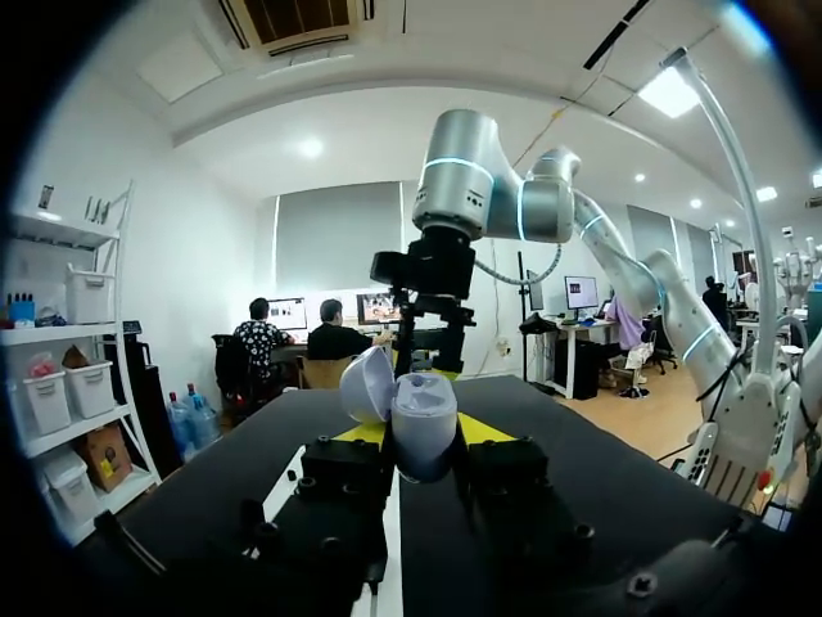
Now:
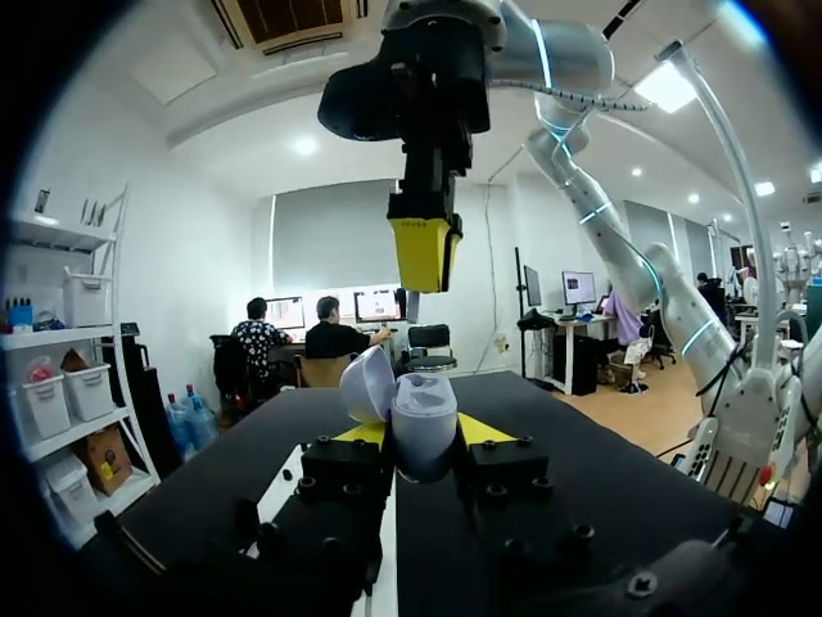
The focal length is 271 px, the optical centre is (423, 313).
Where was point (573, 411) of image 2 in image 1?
[574, 415]
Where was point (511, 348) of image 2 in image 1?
[513, 352]
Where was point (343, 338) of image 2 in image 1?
[345, 340]
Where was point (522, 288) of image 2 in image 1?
[524, 292]
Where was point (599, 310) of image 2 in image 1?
[601, 315]
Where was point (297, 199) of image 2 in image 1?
[301, 200]
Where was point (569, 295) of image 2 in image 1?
[571, 299]
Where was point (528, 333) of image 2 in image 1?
[530, 337]
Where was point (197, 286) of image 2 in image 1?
[199, 285]
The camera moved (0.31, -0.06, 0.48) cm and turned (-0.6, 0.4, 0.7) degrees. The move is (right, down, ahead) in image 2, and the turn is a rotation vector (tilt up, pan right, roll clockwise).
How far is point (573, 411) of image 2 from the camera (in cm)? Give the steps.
Same point in image 1: (574, 415)
Lens distortion: too large to triangulate
Depth by eye ~ 41.5 cm
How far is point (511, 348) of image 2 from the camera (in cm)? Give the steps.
Same point in image 1: (513, 352)
Lens distortion: small
Corrected for the turn = (513, 352) rotated by (0.6, -0.4, -0.7) degrees = (511, 348)
Disparity in x = 511 - 511 = 0 px, too small to triangulate
Depth by eye ~ 301.1 cm
